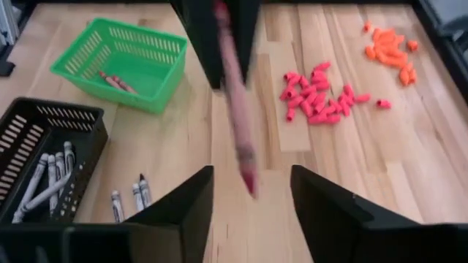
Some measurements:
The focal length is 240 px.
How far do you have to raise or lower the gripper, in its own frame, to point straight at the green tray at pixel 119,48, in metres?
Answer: Up: 0.051 metres.
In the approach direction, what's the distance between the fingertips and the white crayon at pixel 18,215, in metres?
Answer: 0.117 metres.
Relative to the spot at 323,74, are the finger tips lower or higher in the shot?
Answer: Lower.
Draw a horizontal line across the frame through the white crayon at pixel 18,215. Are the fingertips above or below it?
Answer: Above.
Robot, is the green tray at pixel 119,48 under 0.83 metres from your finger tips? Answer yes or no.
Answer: Yes.
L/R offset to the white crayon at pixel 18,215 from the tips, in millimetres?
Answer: Left: 250 millimetres.
